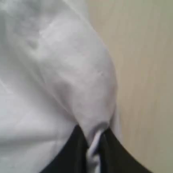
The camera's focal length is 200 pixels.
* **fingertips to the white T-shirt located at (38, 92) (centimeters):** 5
